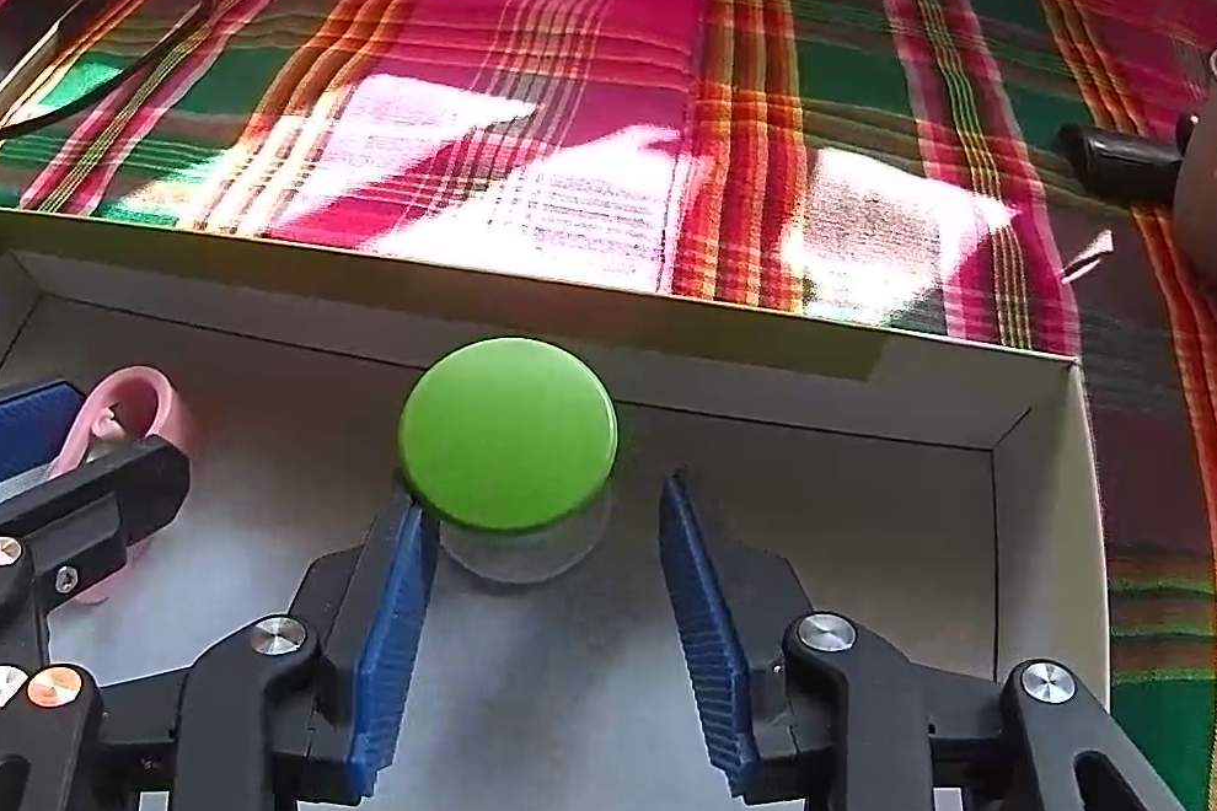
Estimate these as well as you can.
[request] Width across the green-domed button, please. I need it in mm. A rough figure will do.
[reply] Around 33 mm.
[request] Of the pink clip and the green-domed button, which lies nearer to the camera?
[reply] The green-domed button.
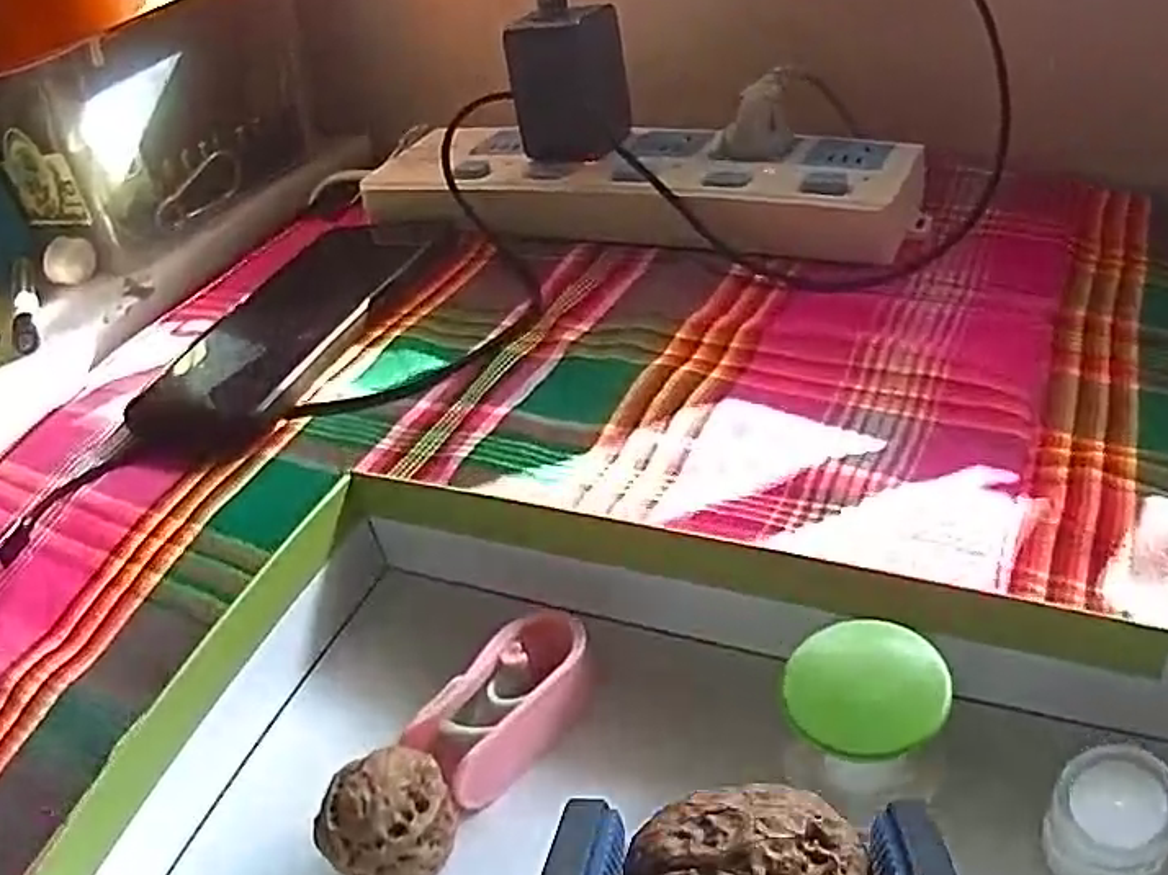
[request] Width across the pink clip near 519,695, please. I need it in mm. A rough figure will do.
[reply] Around 25 mm.
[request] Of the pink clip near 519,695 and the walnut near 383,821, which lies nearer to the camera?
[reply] The walnut.
